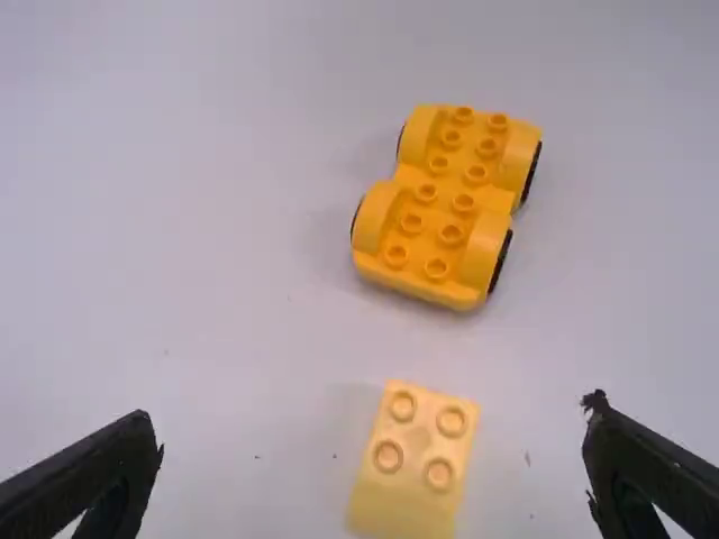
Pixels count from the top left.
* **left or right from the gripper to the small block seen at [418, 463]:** right
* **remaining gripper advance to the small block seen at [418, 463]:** 2.0 cm
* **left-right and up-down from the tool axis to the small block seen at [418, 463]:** right: 1.4 cm and down: 3.3 cm
